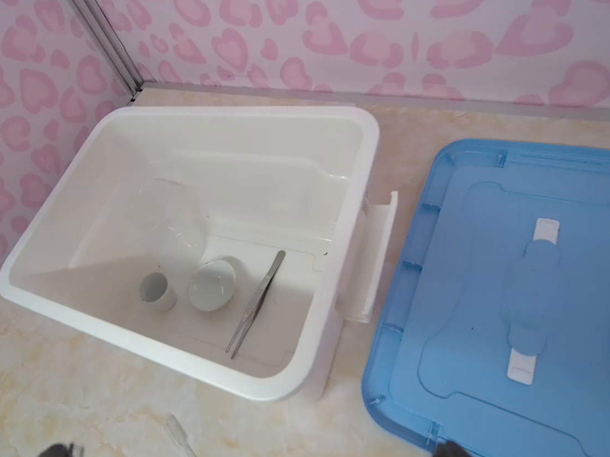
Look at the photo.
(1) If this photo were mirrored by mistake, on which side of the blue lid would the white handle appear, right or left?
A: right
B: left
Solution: A: right
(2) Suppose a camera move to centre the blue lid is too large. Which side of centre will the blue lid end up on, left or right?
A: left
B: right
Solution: A: left
